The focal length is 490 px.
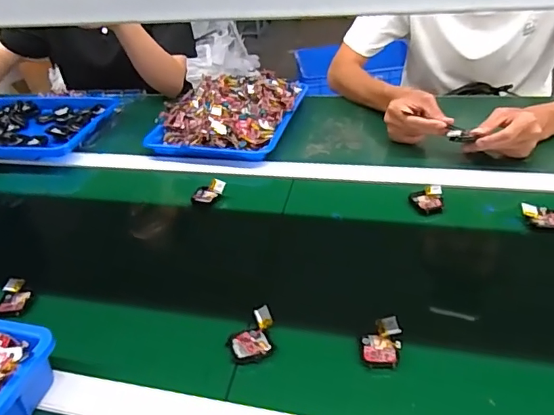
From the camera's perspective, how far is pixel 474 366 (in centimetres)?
49.3

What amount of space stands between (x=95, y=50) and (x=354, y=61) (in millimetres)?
584

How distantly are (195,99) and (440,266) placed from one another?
640 millimetres

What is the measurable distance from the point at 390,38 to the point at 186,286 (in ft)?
2.735

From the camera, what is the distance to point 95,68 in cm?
111.9

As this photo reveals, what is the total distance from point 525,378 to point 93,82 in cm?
106.2

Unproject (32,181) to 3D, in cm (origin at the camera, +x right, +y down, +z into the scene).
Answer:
(-44.3, -4.8, 86.7)

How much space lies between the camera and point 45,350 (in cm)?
46.5

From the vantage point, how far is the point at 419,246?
1.094 m

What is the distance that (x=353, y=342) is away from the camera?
0.526m

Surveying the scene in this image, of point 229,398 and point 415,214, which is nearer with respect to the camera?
point 229,398

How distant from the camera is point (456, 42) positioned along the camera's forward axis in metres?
0.962

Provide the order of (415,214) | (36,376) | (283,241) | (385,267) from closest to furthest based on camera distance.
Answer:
(36,376)
(415,214)
(385,267)
(283,241)

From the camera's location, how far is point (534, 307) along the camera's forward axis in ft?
3.857

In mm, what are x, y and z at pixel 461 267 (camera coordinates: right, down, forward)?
(403, 128, 1117)

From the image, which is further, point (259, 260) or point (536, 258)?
point (259, 260)

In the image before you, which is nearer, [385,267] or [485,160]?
[485,160]

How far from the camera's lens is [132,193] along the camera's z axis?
100.0 cm

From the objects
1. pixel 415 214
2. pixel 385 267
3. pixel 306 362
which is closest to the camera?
pixel 306 362

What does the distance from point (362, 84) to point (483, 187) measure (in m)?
0.327

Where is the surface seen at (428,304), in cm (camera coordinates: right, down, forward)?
(32.4, 20.6, 109.9)

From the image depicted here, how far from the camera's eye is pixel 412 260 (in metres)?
1.094

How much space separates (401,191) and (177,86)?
59.5cm
